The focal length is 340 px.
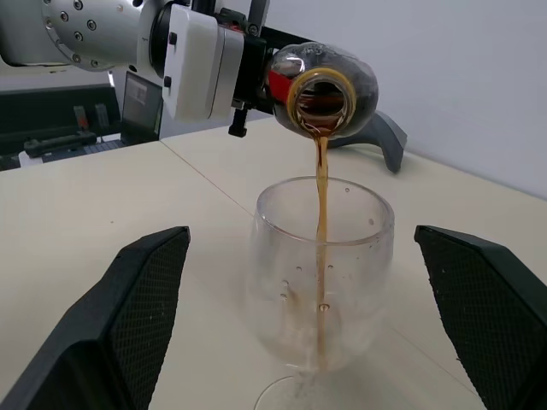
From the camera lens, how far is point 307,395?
0.254 meters

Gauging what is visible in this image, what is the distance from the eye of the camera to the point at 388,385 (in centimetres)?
26.0

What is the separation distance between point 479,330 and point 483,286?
0.033ft

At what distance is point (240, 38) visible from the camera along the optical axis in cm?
14.9

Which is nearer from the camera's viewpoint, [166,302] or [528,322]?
[528,322]

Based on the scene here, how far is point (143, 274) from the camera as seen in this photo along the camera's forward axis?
0.069 m

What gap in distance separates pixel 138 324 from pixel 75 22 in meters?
0.208

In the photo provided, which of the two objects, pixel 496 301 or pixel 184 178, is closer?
pixel 496 301

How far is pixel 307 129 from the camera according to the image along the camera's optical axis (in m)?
0.155

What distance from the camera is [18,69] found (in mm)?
218

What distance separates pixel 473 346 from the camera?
0.076 meters

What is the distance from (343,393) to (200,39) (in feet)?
0.844

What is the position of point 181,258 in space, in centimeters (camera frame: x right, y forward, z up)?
(-2.6, 9.6, -1.5)

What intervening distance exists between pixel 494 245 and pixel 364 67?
0.105m

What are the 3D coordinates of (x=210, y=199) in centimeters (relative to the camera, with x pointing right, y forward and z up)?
(-9.0, 50.2, 1.2)

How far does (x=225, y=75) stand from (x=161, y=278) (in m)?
0.107

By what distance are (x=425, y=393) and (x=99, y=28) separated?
13.37 inches

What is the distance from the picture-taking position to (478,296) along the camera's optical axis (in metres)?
0.074

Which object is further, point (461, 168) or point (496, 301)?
point (461, 168)

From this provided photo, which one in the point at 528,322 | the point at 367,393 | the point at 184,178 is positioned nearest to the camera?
the point at 528,322

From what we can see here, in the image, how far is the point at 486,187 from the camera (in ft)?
1.823

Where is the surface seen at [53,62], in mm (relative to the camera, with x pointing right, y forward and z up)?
(-144, 216, 96)

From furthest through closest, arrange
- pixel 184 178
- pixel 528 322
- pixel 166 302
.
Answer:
1. pixel 184 178
2. pixel 166 302
3. pixel 528 322
